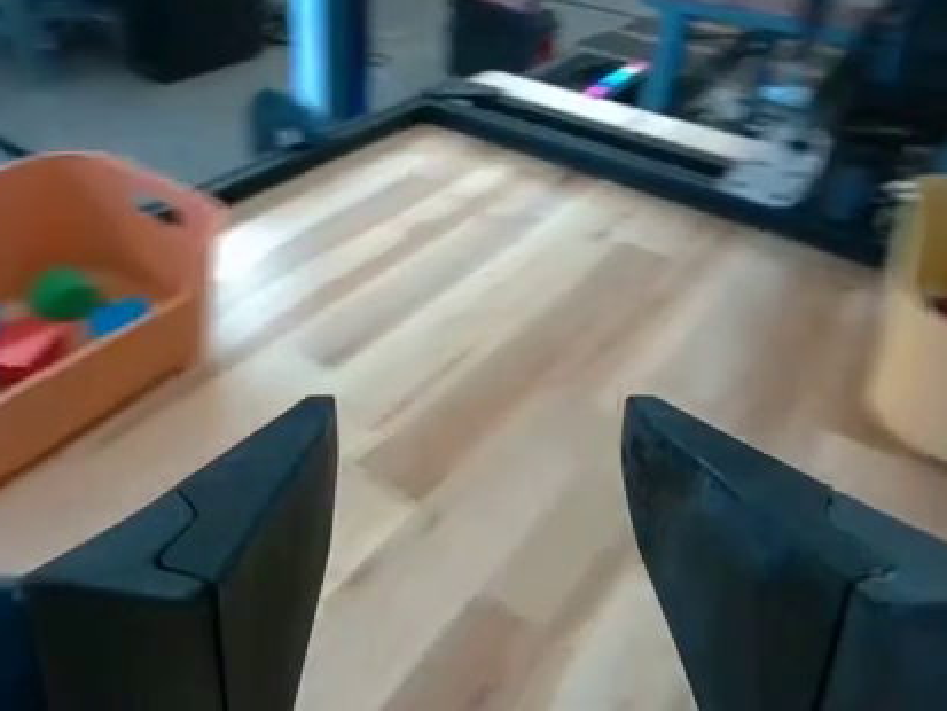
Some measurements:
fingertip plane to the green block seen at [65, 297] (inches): 11
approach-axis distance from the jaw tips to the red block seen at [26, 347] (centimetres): 24
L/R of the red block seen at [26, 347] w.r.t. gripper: left
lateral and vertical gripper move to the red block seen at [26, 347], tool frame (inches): left 8 and down 4
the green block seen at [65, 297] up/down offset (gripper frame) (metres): down 0.08
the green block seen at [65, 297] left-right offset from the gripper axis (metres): left 0.21
